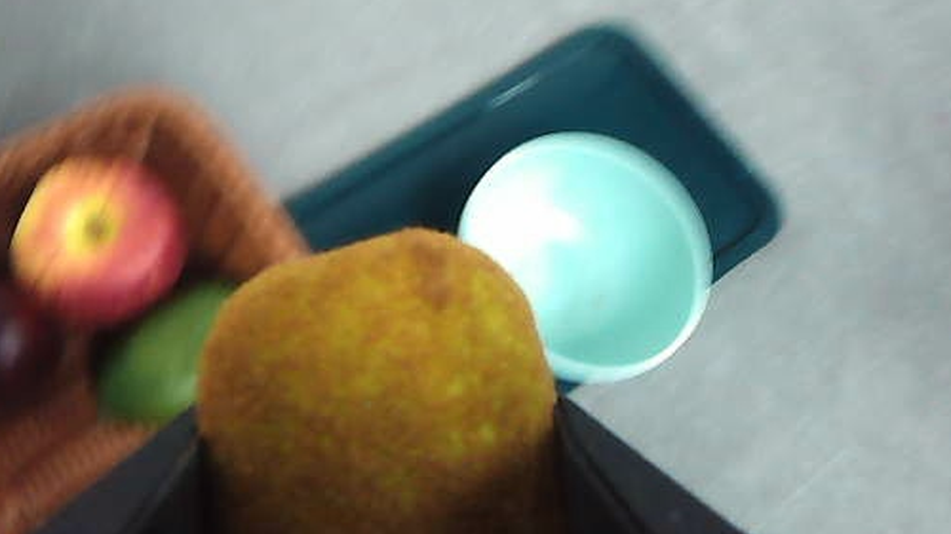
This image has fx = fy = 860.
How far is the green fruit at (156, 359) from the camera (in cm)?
36.0
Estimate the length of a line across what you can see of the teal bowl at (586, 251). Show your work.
Actual size ≈ 12.2 cm
Edges: (523, 143), (672, 354)
Apparent size = √((672 - 523)² + (354 - 143)²) = 258 px
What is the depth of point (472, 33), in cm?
51.5
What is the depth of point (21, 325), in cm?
35.8
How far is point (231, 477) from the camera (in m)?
0.106
